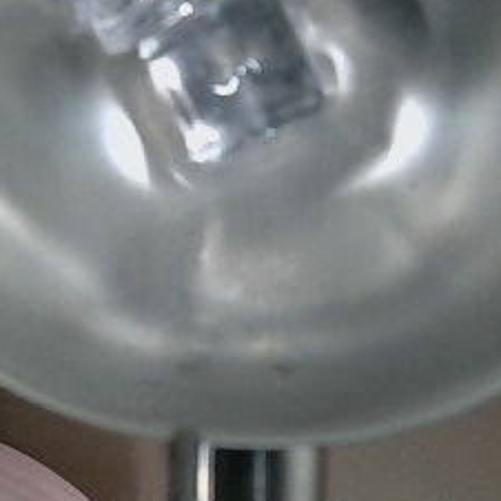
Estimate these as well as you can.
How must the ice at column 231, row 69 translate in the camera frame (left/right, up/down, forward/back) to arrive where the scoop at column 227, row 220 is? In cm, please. 0.1 to the left, 2.1 down and 0.0 back
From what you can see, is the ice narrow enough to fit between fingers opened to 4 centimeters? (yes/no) yes
